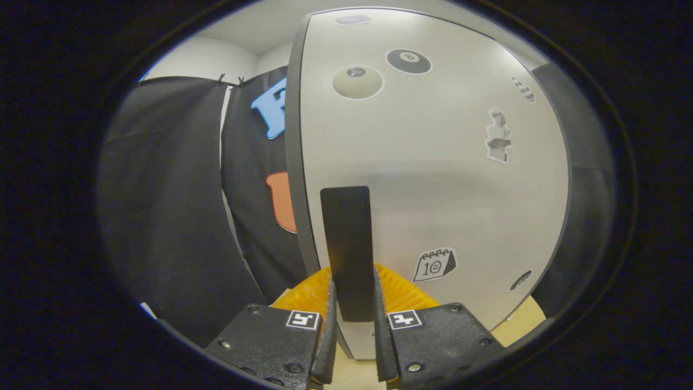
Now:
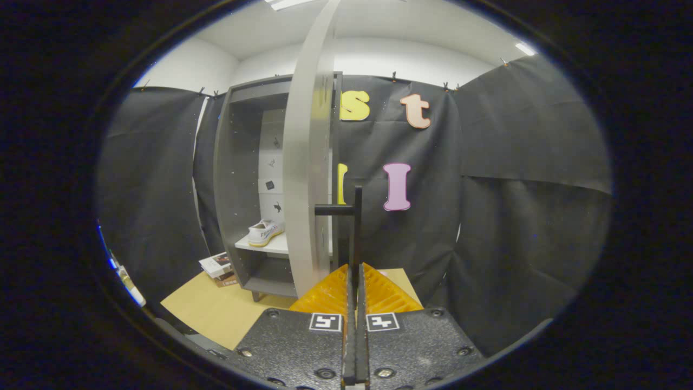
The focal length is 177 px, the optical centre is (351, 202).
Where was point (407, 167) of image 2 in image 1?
hidden
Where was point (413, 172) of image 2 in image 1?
hidden
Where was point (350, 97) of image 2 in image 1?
hidden
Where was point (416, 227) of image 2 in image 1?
hidden
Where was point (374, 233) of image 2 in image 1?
hidden
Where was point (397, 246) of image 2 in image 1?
hidden
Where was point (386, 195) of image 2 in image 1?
hidden
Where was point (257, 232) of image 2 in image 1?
hidden
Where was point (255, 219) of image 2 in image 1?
hidden
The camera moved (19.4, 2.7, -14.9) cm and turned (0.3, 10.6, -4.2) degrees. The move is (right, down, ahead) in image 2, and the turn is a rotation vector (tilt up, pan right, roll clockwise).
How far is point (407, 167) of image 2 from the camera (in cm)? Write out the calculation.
In image 1: hidden, so can't triangulate
Depth ≈ 93.2 cm
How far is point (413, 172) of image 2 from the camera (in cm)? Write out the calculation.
In image 1: hidden, so can't triangulate
Depth ≈ 93.5 cm
